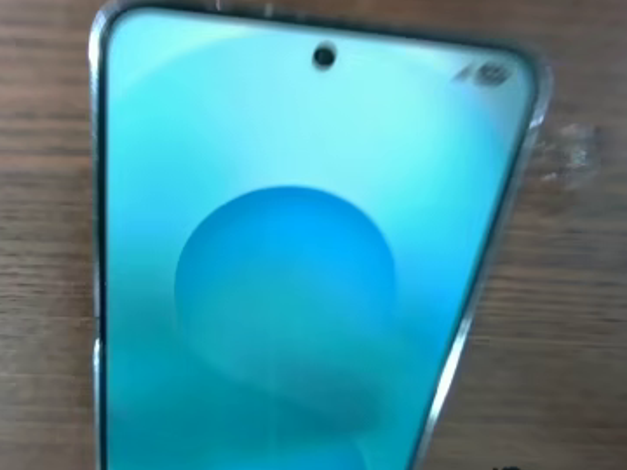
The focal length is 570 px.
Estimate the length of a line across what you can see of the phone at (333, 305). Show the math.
True span ≈ 7.3 cm
Endpoints: (96, 302), (470, 308)
Span in the image = √((470 - 96)² + (308 - 302)²) = 374 px
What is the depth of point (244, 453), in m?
0.124
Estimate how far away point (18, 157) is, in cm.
10.4
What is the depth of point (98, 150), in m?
0.098
